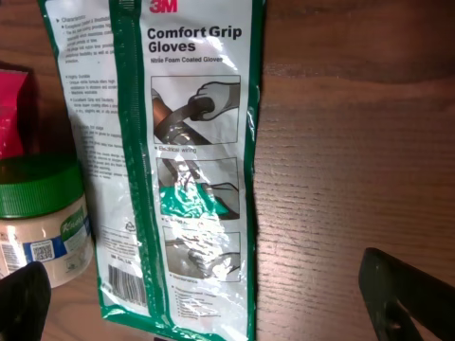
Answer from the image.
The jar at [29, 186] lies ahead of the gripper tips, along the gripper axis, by 9cm.
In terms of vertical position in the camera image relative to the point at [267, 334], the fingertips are further up.
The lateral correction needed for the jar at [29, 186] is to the left.
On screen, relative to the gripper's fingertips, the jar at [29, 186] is higher.
